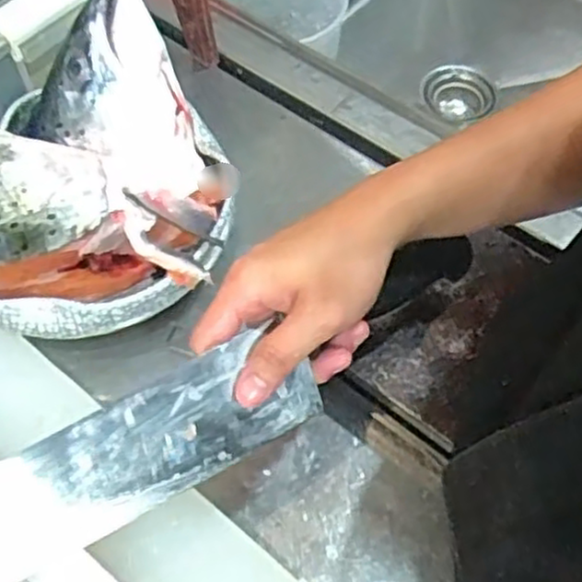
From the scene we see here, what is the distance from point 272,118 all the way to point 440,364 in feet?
0.947

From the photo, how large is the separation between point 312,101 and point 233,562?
37.6 centimetres

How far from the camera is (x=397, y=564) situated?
0.452 m

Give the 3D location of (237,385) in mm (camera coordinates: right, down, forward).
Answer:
(-27, 47, 383)

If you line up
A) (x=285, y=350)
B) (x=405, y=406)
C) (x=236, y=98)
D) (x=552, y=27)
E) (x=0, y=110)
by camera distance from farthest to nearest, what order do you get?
(x=552, y=27), (x=236, y=98), (x=0, y=110), (x=405, y=406), (x=285, y=350)

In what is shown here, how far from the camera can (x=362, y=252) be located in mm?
376

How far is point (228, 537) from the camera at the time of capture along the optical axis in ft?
1.421

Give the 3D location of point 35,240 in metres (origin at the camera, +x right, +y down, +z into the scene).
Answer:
(-0.153, -0.031, 0.447)

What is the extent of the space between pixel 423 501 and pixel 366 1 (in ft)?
3.007

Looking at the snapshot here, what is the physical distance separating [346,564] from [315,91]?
1.247 feet

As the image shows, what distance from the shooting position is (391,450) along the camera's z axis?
478mm

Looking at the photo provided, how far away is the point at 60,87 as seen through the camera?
494mm

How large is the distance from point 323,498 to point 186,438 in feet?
0.419

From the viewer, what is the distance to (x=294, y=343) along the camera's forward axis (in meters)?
0.377

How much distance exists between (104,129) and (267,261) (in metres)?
0.188

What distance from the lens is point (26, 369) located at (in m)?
0.484

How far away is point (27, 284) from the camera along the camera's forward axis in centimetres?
48.1

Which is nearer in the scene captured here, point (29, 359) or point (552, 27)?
point (29, 359)

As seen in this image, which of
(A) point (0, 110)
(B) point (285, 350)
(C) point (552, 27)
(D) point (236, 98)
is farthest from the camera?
(C) point (552, 27)

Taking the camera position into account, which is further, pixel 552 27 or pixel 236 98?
pixel 552 27

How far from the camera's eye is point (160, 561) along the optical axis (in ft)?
1.392

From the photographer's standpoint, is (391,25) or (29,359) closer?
(29,359)

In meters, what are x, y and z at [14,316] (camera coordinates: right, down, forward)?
(-0.169, 0.014, 0.462)
